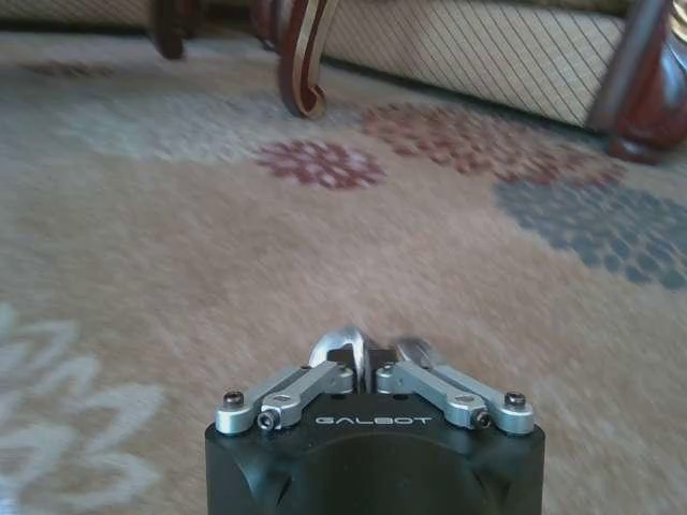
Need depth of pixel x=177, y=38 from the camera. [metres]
Maybe 1.213 m.
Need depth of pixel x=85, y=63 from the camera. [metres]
Maybe 1.089 m.
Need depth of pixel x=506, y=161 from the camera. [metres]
Maybe 0.756 m.
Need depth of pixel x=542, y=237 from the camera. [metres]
Maybe 0.521 m.
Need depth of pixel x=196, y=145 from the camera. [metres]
Maybe 0.666 m.
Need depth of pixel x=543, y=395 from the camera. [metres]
Maybe 0.309 m.
